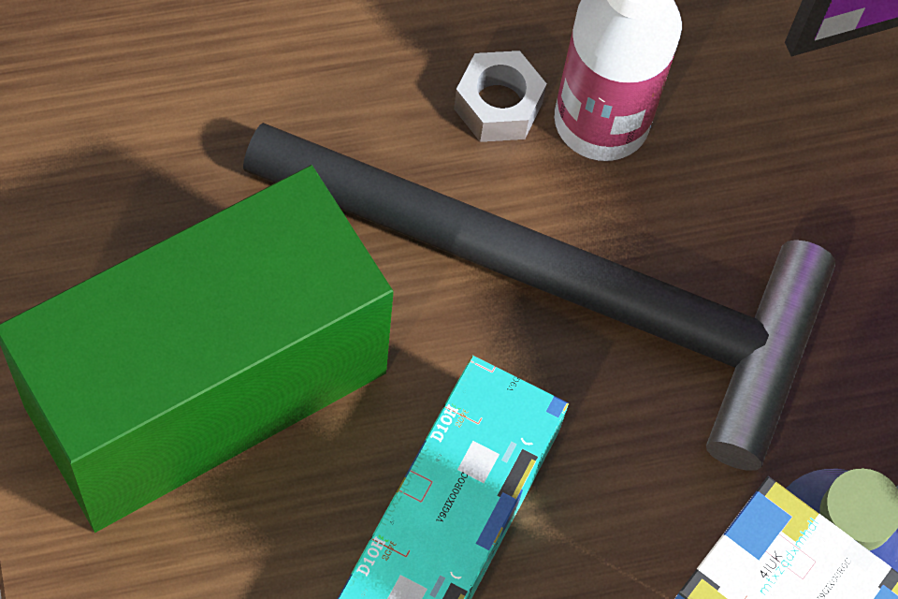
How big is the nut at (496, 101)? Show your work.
Real size ≈ 4.7 cm
Edges: (478, 138), (520, 54)
Size in the image = √((520 − 478)² + (138 − 54)²) = 94 px
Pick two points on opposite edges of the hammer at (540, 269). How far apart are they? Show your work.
Real size ≈ 27.8 cm
Edges: (243, 161), (798, 364)
Size in the image = √((798 − 243)² + (364 − 161)²) = 591 px
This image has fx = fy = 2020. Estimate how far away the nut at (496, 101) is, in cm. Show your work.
Depth = focal length × real size ÷ size in the image = 2020 × 4.7 ÷ 94 = 101.0 cm
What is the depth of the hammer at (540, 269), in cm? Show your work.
Depth = focal length × real size ÷ size in the image = 2020 × 27.8 ÷ 591 = 95.0 cm
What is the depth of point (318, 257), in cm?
85.5
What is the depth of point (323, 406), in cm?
93.1
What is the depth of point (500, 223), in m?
0.950
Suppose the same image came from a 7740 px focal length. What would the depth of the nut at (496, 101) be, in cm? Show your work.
Depth = focal length × real size ÷ size in the image = 7740 × 4.7 ÷ 94 = 387.0 cm
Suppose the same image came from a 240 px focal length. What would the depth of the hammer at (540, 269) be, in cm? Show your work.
Depth = focal length × real size ÷ size in the image = 240 × 27.8 ÷ 591 = 11.3 cm
